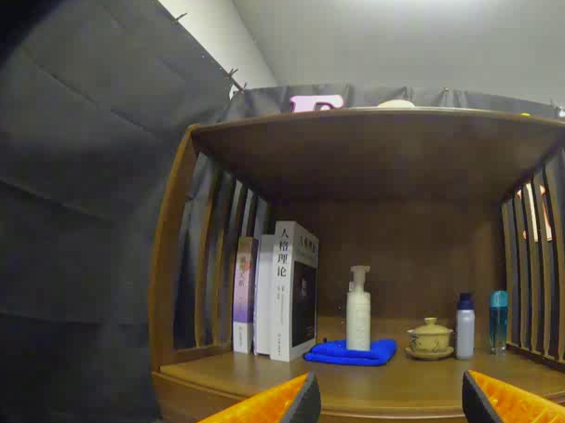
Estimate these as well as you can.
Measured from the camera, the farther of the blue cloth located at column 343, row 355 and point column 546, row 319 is the blue cloth located at column 343, row 355.
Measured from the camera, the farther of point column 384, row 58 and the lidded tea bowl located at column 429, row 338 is point column 384, row 58.
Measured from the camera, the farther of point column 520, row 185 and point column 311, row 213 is point column 311, row 213.
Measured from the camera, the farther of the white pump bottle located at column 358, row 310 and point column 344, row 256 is point column 344, row 256.
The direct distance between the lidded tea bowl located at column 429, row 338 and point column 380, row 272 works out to 209 millimeters.
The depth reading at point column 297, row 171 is 525 millimeters.
